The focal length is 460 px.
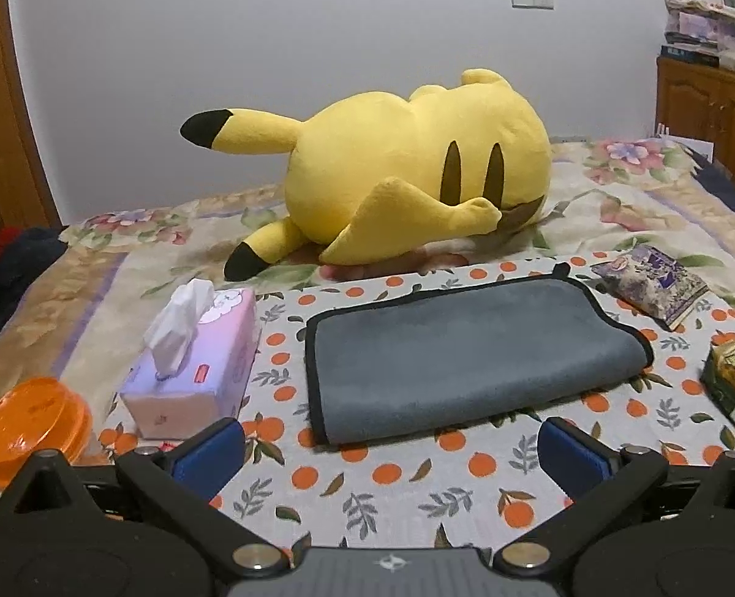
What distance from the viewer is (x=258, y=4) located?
4.217 ft

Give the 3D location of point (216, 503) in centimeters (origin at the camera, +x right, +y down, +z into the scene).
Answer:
(-11.3, 14.8, 29.7)

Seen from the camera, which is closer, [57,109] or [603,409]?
[603,409]

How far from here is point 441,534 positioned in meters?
0.261

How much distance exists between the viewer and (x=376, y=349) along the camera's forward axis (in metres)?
0.409

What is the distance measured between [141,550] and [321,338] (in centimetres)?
37.9

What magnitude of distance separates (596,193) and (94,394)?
2.751ft

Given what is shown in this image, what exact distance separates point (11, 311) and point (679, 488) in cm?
77.1

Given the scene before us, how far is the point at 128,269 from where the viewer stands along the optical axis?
66.5 cm

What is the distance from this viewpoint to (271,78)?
1.431 m

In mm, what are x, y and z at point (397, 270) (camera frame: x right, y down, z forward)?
(39, -36, 584)

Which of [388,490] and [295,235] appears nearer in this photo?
[388,490]

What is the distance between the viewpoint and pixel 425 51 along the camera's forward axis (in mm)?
1422

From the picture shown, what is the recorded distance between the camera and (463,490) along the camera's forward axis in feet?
0.943

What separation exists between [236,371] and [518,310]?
0.908ft

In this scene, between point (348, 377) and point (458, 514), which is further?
point (348, 377)

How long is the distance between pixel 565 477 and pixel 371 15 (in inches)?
62.91

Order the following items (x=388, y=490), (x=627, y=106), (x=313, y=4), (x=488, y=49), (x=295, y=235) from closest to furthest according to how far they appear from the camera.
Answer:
(x=388, y=490), (x=295, y=235), (x=313, y=4), (x=488, y=49), (x=627, y=106)

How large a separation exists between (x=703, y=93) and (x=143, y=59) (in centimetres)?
203.7

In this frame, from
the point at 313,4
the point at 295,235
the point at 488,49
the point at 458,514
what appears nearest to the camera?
the point at 458,514

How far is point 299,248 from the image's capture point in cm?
67.8

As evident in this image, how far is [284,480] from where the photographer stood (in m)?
0.312

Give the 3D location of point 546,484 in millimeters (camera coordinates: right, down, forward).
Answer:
(123, 128, 280)
